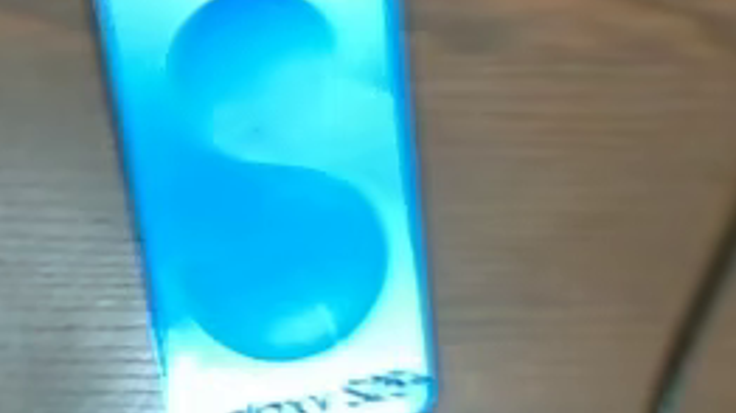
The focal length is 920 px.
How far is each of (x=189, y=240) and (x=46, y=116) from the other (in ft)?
0.157

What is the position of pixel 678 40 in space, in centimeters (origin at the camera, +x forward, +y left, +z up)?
(26.1, -8.8, 4.7)

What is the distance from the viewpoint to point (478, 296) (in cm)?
27.2

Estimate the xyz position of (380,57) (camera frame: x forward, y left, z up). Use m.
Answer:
(0.232, -0.003, 0.038)

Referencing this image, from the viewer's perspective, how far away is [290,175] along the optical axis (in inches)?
9.28

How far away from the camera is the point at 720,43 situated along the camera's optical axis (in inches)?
10.45

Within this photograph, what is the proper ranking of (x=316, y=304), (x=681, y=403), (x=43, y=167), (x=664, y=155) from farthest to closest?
1. (x=681, y=403)
2. (x=664, y=155)
3. (x=316, y=304)
4. (x=43, y=167)

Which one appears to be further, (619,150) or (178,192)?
(619,150)

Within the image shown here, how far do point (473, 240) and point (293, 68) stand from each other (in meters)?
0.076

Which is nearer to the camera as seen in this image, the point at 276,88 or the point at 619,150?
the point at 276,88

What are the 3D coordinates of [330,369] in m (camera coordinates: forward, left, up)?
(0.257, 0.011, -0.045)

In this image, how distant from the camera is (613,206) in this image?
27.4 centimetres

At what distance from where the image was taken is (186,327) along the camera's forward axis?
24.2 cm

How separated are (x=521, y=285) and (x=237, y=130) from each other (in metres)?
0.100

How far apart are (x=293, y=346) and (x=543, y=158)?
8.8 centimetres

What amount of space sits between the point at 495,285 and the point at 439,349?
0.025 metres

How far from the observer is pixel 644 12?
10.06 inches

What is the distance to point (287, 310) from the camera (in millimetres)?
248

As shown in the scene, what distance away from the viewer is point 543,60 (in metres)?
0.253

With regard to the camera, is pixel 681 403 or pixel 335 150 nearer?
pixel 335 150

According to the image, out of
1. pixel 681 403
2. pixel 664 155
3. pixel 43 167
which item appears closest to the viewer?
pixel 43 167

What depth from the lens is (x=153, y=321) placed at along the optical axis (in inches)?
9.54

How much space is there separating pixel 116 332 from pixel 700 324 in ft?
0.586
